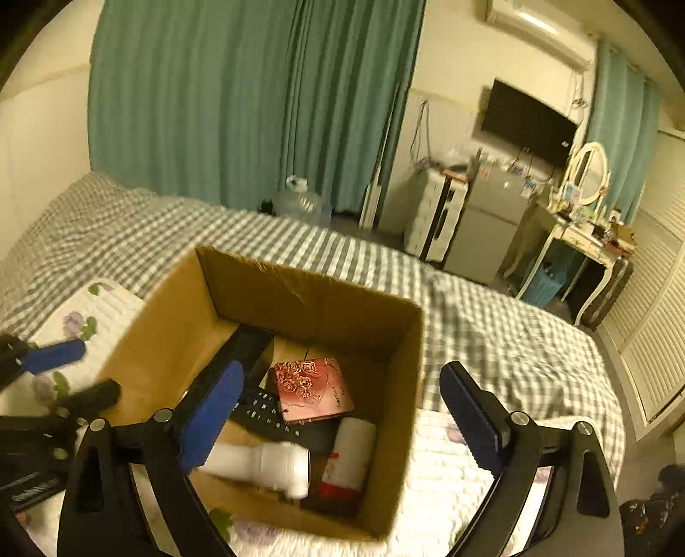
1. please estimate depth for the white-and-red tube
188 millimeters
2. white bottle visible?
Yes
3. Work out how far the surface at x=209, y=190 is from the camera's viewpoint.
1319 millimeters
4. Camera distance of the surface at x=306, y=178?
2087 millimeters
